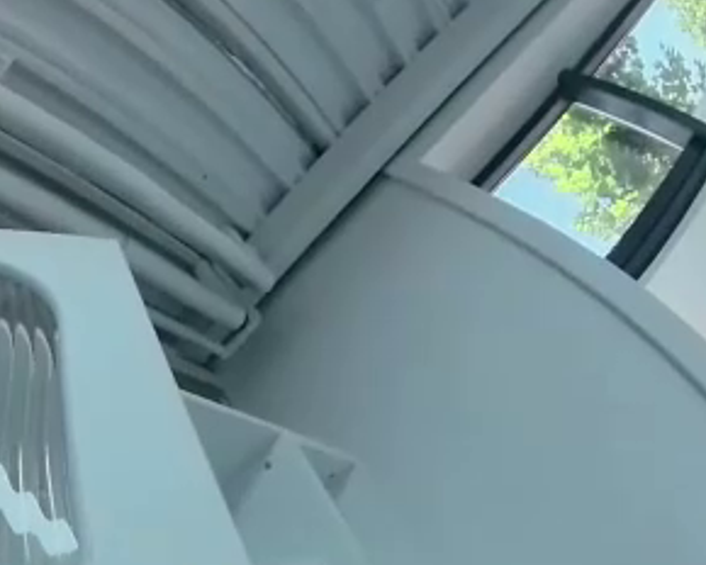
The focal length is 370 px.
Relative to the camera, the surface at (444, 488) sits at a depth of 91.5cm.
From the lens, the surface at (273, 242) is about 156.9cm away.
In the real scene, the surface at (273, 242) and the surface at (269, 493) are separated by 115.5cm, point to point.
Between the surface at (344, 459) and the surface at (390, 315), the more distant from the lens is the surface at (390, 315).
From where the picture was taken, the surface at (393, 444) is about 103.8cm away.
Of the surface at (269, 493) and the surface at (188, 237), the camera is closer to the surface at (269, 493).
